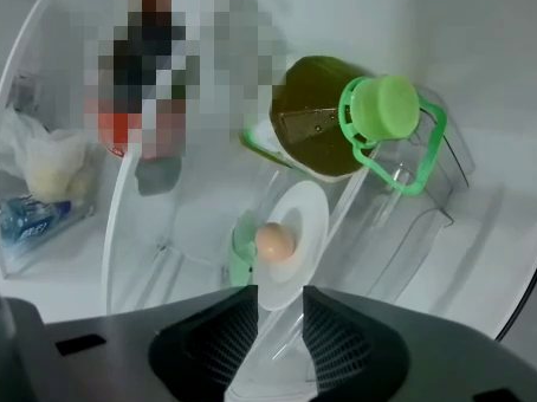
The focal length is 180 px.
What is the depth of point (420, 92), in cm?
11.5
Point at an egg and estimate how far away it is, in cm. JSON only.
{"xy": [275, 241], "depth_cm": 18.3}
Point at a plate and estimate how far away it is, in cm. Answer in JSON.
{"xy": [308, 216], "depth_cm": 18.4}
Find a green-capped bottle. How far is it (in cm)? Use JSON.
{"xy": [343, 118], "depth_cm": 8.7}
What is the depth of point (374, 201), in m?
0.145
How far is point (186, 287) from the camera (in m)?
0.325
